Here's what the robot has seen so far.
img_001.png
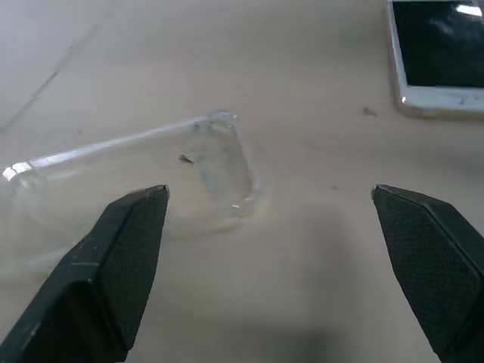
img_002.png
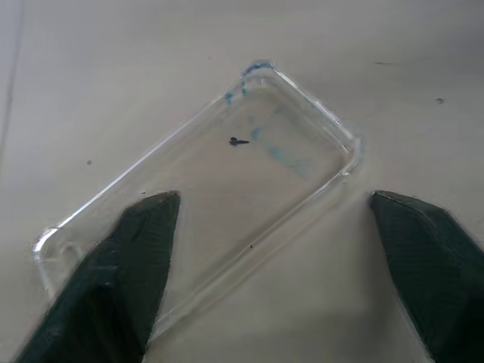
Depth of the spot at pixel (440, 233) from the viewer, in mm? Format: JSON {"value_mm": 67}
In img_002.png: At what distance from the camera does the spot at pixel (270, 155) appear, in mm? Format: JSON {"value_mm": 111}
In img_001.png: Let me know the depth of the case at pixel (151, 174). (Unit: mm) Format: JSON {"value_mm": 149}
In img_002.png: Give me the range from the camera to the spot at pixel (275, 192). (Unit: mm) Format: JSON {"value_mm": 106}
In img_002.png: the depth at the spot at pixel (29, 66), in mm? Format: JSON {"value_mm": 151}
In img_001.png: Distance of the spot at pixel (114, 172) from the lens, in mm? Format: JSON {"value_mm": 152}
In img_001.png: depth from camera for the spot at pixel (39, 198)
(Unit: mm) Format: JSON {"value_mm": 149}
